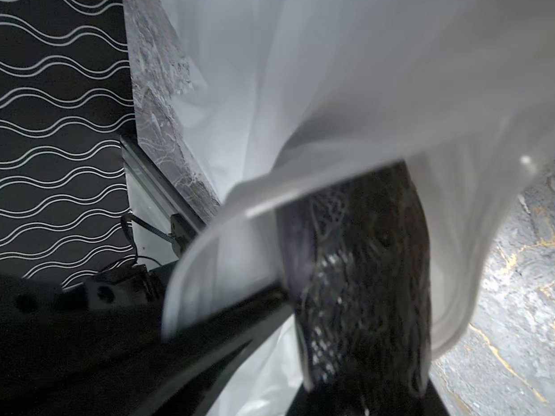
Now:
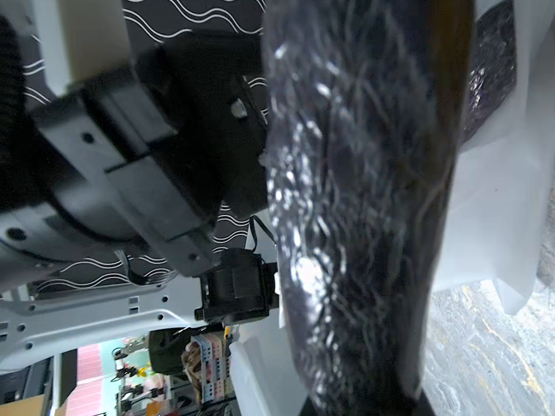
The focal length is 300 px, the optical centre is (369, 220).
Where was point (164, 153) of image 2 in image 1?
moved
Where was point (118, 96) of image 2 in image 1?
moved
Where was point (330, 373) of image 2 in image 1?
moved
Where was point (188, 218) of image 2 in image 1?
moved
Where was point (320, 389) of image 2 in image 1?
moved
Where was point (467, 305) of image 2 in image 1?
hidden
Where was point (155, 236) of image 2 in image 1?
moved
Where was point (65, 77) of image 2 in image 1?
moved
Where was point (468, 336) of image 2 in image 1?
hidden
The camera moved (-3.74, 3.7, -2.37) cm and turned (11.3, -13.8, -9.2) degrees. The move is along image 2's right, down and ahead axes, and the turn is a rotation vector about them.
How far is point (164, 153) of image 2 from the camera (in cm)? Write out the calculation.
Same point in image 1: it moved, so can't triangulate
Depth by eye ≈ 9.6 cm
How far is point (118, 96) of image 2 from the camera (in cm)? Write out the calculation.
Same point in image 1: it moved, so can't triangulate
Depth by eye ≈ 8.8 cm
